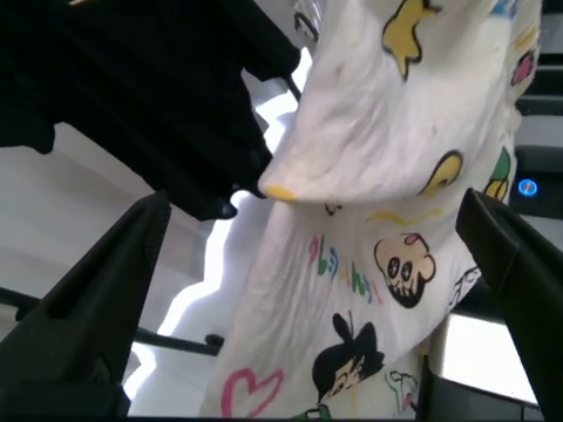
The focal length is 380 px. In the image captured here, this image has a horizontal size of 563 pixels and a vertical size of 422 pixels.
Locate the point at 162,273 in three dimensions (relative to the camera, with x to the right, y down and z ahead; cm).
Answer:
(-40.5, 21.4, 128.6)

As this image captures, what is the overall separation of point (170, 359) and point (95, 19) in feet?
3.22

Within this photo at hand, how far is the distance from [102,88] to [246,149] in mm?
317

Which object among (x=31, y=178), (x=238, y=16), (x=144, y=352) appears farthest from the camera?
(x=144, y=352)

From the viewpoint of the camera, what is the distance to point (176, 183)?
0.84m

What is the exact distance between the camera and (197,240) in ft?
4.35

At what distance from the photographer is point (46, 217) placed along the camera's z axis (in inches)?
37.83

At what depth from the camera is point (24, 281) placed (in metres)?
0.96

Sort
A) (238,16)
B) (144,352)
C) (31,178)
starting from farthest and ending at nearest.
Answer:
1. (144,352)
2. (31,178)
3. (238,16)

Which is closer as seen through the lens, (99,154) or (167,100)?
(167,100)

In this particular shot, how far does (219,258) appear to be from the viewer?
51.51 inches

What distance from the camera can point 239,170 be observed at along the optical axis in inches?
34.67

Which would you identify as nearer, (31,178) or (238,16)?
(238,16)

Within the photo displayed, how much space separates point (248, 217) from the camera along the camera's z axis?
4.372ft

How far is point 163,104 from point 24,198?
48.8 centimetres

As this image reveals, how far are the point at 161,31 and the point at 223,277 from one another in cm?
84.4

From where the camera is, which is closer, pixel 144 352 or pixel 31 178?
pixel 31 178

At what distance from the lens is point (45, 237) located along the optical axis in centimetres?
97.7

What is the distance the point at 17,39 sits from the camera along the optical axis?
0.55m

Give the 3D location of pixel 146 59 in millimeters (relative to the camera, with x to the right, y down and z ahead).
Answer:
(-225, -253, 627)

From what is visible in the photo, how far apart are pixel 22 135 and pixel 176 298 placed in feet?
2.52

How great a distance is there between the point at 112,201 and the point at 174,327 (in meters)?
0.46

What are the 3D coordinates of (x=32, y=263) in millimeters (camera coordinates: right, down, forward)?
(-644, 135, 968)
